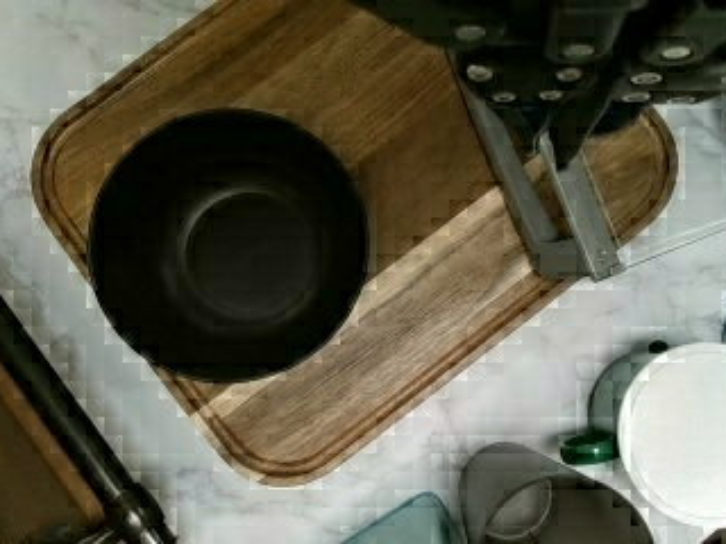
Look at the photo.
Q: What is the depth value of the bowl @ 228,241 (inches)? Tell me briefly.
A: Somewhere near 19.6 inches.
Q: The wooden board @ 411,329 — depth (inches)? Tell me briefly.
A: Approximately 19.4 inches.
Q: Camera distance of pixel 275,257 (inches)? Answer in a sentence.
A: The depth is 19.5 inches.
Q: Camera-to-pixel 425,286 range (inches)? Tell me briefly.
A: Roughly 19.5 inches.
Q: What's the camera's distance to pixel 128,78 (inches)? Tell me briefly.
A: 20.1 inches from the camera.
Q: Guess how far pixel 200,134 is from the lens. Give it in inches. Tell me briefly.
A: Roughly 18.0 inches from the viewpoint.
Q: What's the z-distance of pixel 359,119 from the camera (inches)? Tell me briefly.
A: Approximately 19.9 inches.
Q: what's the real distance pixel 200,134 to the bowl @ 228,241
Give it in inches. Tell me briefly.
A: About 3.1 inches.
